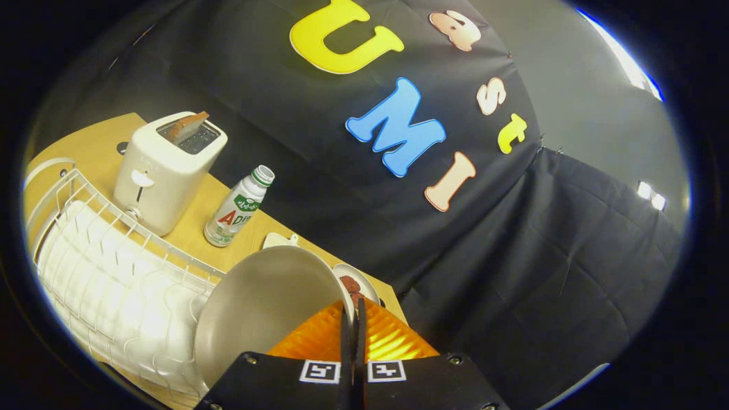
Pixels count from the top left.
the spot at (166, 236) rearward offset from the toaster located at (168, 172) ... 6.9 centimetres
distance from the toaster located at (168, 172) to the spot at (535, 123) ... 160.6 centimetres
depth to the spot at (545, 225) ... 89.1 centimetres
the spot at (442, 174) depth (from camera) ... 94.4 centimetres
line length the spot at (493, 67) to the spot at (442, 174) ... 68.2 centimetres
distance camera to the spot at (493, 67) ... 74.2 centimetres
